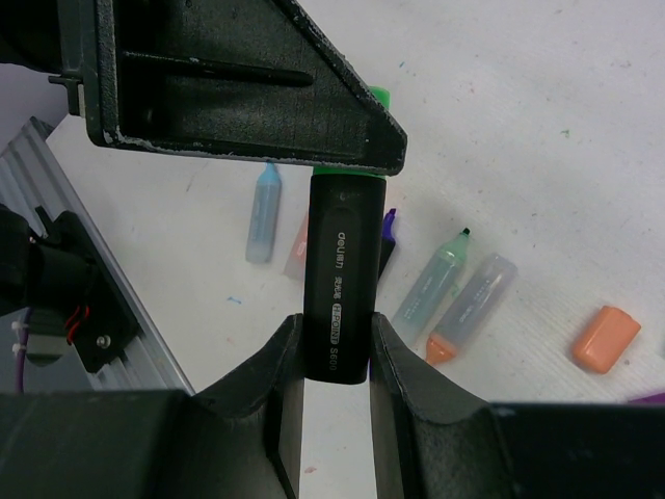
> What's the z-distance of pixel 280,400 from the camera? Reply in plain English.
Its depth is about 7.6 cm.
> Looking at this photo, is pixel 432,417 or pixel 366,33 farther from where the picture was taken? Reply in plain English.
Pixel 366,33 is the farther one.
> For this image, determine the depth of pixel 647,267. Reply in plain English.
27.0 cm, roughly.
> which one closer to camera, pixel 558,229 or pixel 156,383? Reply in plain English.
I'd say pixel 558,229.
